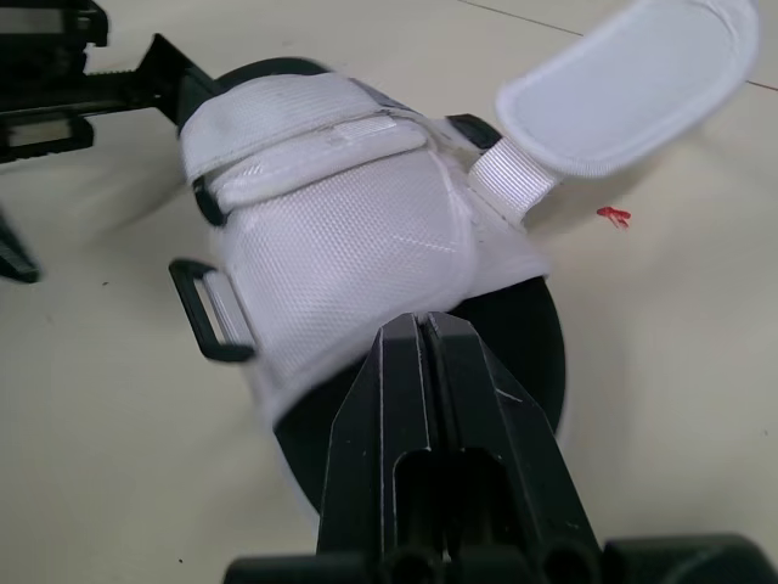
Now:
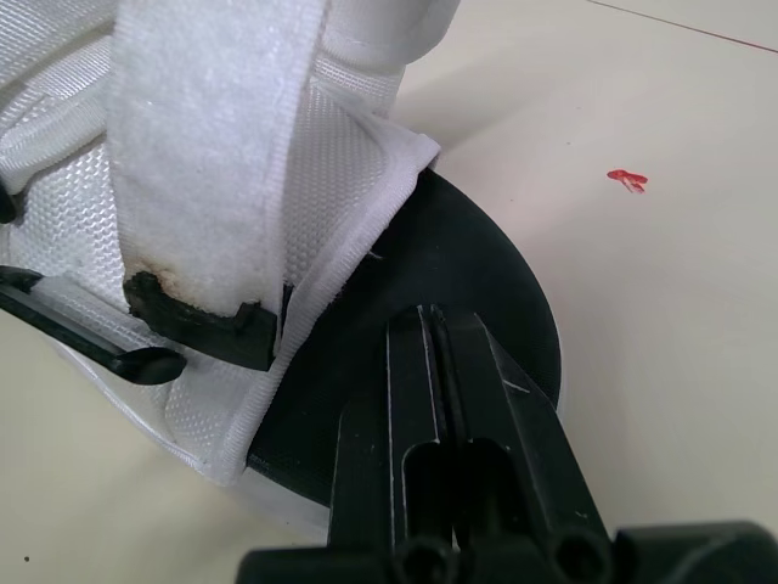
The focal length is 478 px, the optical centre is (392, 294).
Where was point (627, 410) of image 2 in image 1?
[615, 437]
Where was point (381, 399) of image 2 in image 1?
on the gripper
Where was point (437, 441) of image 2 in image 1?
on the gripper
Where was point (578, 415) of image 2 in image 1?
[577, 443]
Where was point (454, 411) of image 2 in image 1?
on the gripper
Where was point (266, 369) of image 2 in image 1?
on the gripper
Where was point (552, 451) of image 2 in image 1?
on the gripper
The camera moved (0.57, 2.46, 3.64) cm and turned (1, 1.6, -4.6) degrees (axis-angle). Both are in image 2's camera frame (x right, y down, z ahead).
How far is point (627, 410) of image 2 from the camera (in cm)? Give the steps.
Same point in image 1: (615, 437)
Lens distortion: small
Without the rotation = (615, 437) rotated by (-1, -1.6, 4.6) degrees = (588, 461)
Shift in y = 461 - 410 = 51 px
Pixels from centre = 461 - 294 = 167 px
Depth = (focal length * move down - pixels from centre * move ahead) / shift = (478 * 2.46 - 167 * 3.64) / 51 = (1175.88 - 607.88) / 51 = 568 / 51 = 11.1 cm
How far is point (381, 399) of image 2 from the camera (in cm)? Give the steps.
Same point in image 1: it moves with the camera, so can't triangulate
Estimated depth ≈ 6.9 cm
